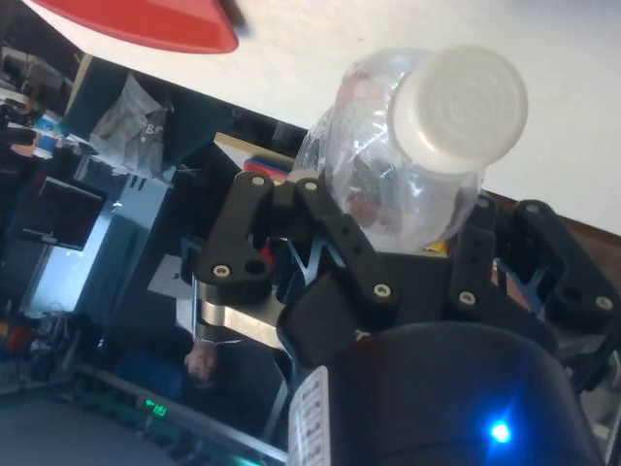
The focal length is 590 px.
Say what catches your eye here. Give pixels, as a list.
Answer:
- bottle (389, 184)

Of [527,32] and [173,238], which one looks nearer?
[527,32]

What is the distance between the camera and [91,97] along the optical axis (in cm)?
200.6

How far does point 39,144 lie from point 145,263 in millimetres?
2333

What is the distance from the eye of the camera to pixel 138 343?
480.1 cm

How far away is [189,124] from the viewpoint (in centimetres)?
216.6

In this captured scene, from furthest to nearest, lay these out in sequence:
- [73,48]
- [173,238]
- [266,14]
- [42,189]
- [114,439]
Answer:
[173,238] → [114,439] → [42,189] → [73,48] → [266,14]

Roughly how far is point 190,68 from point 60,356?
4103mm

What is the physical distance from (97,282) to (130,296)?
13.18 inches

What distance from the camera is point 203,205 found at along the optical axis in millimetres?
2746

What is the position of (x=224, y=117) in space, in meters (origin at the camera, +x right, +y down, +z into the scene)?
(-0.323, -0.463, 2.180)

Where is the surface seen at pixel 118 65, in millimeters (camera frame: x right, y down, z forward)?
(-655, -603, 2017)

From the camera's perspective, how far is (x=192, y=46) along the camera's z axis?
484 mm

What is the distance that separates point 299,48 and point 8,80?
6.506ft

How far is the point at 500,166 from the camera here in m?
0.56

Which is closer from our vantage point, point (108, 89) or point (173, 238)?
point (108, 89)

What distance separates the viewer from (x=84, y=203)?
3144 mm

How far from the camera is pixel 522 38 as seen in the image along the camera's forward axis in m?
0.33
